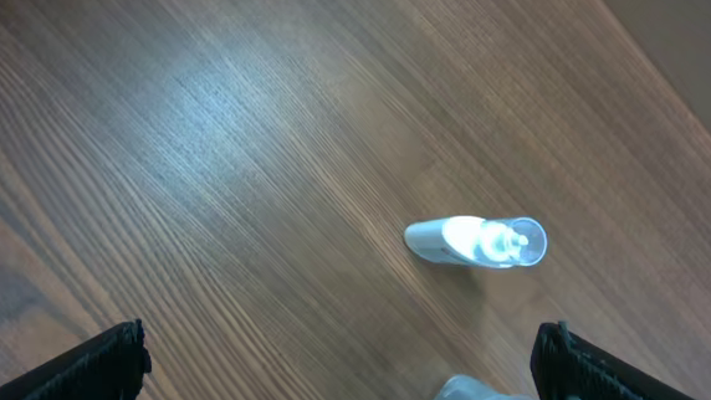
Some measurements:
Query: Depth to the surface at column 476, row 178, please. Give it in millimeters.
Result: Approx. 403 mm.
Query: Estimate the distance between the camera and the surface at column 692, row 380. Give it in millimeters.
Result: Approx. 426 mm.
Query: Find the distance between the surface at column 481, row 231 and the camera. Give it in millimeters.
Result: Approx. 279 mm.
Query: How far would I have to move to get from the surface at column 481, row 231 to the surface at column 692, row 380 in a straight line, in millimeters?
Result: Approx. 344 mm.
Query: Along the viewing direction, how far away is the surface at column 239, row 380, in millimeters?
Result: Approx. 334 mm.
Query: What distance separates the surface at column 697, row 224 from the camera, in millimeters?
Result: Approx. 452 mm.
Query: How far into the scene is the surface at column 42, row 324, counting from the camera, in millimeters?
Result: Approx. 308 mm.
